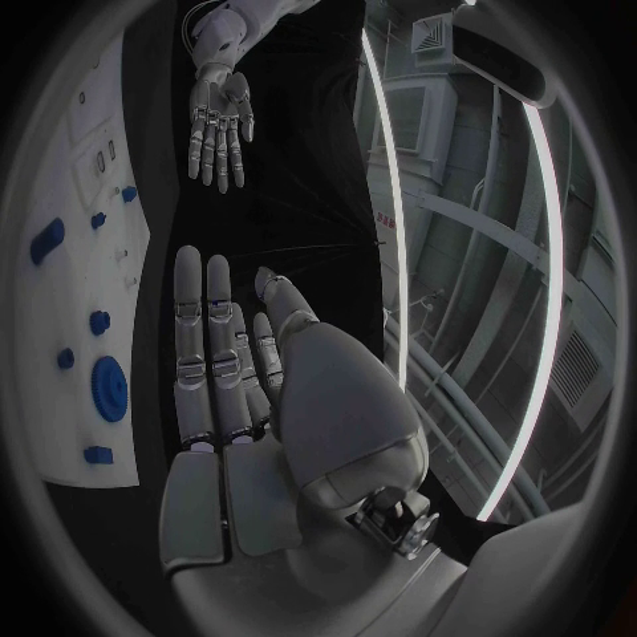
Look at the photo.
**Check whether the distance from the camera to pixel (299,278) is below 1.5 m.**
yes

